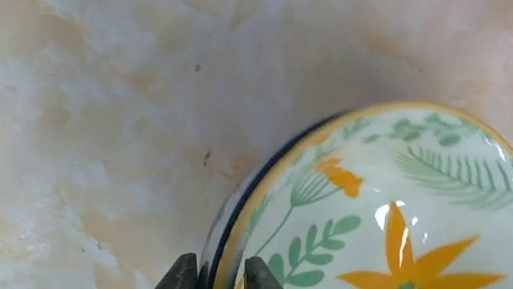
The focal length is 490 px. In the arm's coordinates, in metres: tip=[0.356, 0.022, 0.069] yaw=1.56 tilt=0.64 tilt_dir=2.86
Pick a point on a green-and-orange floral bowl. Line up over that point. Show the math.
Green-and-orange floral bowl: at (394, 218)
Spot straight below the gripper: (222, 270)
Gap right in the image ≈ 0.065 m
Gap up in the image ≈ 0.009 m
Image right, in the arm's axes = (cos(yaw), sin(yaw)) = (cos(1.56), sin(1.56)) = (0.011, 1.000)
Image up, in the arm's axes = (-sin(yaw), cos(yaw)) = (-1.000, 0.011)
Move = gap right × image right + gap up × image up = 0.065 × (0.011, 1.000) + 0.009 × (-1.000, 0.011) = (-0.008, 0.065) m
Target = tip + move = (0.356, 0.022) + (-0.008, 0.065) = (0.348, 0.087) m
Length of the move = √((-0.008)² + 0.065²) = 0.065 m
Lined up before the move (within 0.02 m)? 0.065 ≥ 0.02, so no
